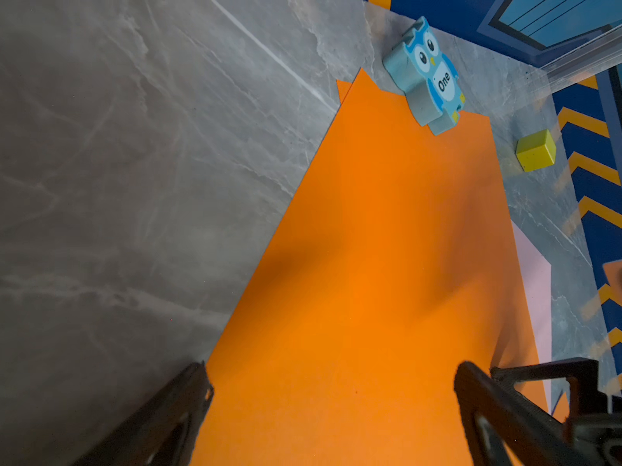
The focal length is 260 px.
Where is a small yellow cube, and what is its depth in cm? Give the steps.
Position in the image: (536, 146)
Endpoints: (530, 135), (542, 167)
Apparent size = √((542 - 530)² + (167 - 135)²) = 34 px
True size ≈ 3.9 cm
Depth = focal length × true size / apparent size = 260 × 3.9 / 34 = 29.8 cm
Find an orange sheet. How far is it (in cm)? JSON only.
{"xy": [383, 293], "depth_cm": 15.8}
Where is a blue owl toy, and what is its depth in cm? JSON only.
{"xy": [422, 72], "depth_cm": 18.3}
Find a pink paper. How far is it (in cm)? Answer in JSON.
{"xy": [533, 264], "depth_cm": 30.4}
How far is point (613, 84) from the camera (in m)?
0.450
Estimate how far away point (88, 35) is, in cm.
9.0
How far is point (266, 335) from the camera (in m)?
0.114
